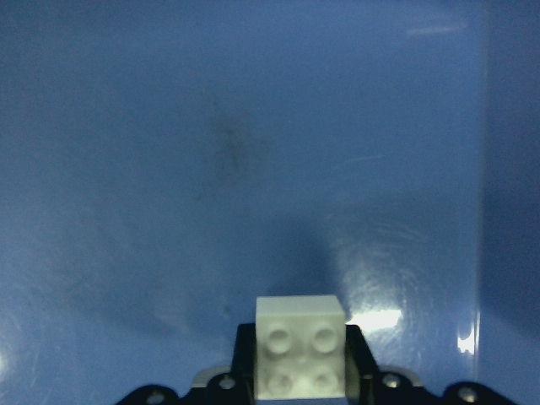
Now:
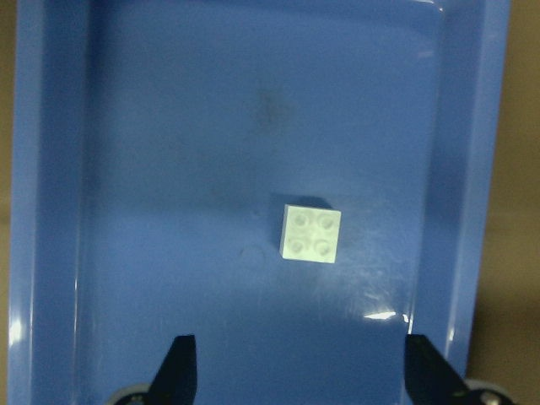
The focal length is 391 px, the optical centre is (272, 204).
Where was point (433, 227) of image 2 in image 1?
[498, 308]
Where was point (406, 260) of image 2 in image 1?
[457, 356]
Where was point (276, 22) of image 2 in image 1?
[233, 10]
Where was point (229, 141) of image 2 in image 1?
[173, 202]
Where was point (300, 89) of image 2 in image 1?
[280, 112]
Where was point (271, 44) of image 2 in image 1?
[228, 45]
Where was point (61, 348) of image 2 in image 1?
out of view
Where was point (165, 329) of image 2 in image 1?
out of view
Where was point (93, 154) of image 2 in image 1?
out of view
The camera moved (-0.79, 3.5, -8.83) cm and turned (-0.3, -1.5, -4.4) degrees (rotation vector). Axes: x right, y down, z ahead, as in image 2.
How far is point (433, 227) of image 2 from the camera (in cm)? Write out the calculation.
In image 1: (498, 308)
Lens distortion: small
Corrected for the turn = (498, 308) rotated by (0.3, 1.5, 4.4) degrees = (503, 325)
Disparity in y = 325 - 227 = 98 px
Pixels from centre = 325 - 204 = 121 px
Depth = (focal length * move down - pixels from centre * move ahead) / disparity = (391 * 3.5 - 121 * (-8.83)) / 98 = (1368.5 - (-1068.43)) / 98 = 2436.93 / 98 = 24.9 cm
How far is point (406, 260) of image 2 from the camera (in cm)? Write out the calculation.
In image 1: (457, 356)
Lens distortion: small
Corrected for the turn = (457, 356) rotated by (0.3, 1.5, 4.4) degrees = (457, 370)
Disparity in y = 370 - 260 = 110 px
Pixels from centre = 370 - 204 = 166 px
Depth = (focal length * move down - pixels from centre * move ahead) / disparity = (391 * 3.5 - 166 * (-8.83)) / 110 = (1368.5 - (-1465.78)) / 110 = 2834.28 / 110 = 25.8 cm
